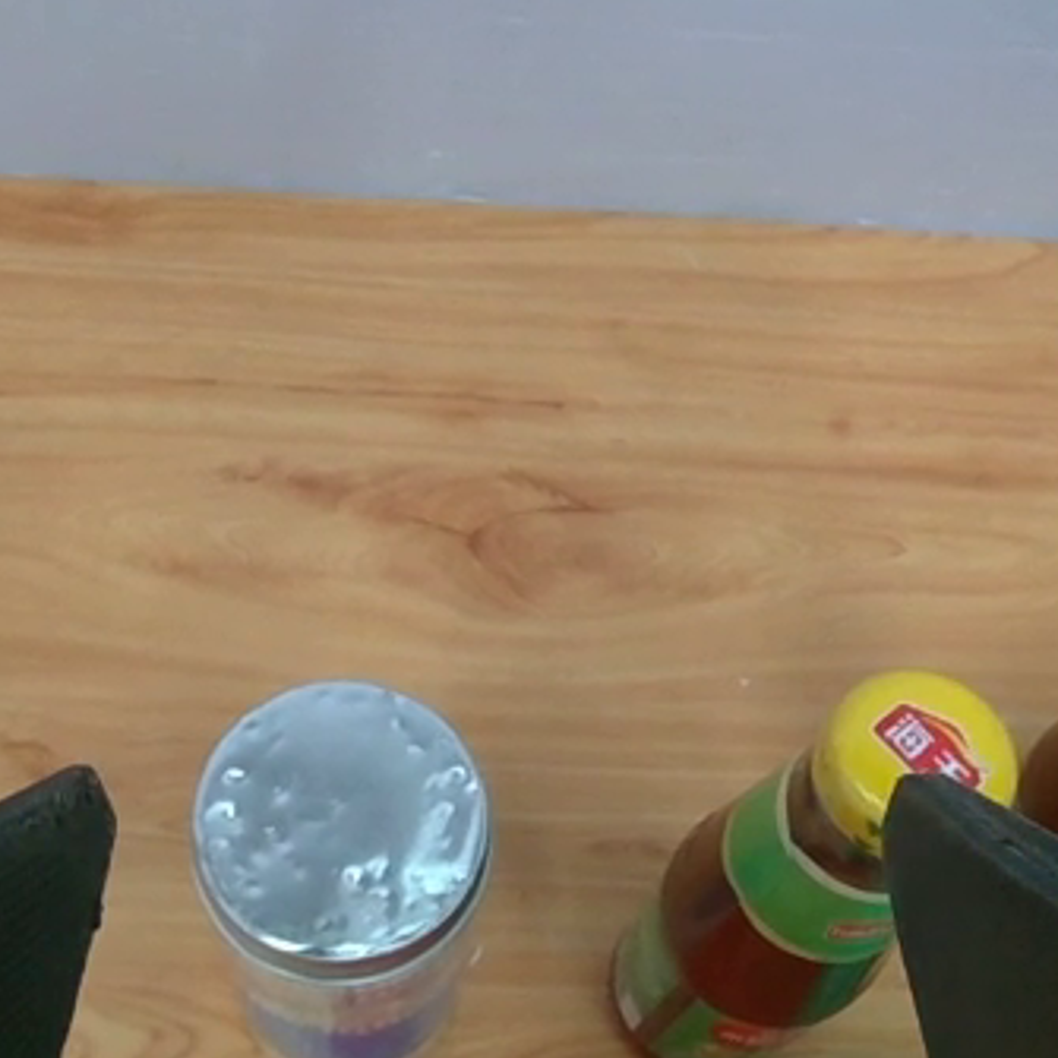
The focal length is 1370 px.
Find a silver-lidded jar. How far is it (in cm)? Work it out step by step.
Pixel: (339, 794)
Endpoints: (200, 885), (481, 885)
Size in the image = 481 - 200 = 281 px
Physical size ≈ 5.2 cm
Depth = focal length * physical size / size in the image = 1370 * 5.2 / 281 = 25.4 cm
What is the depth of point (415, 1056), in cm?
35.4
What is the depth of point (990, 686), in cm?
45.2
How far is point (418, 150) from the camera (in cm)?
51.2
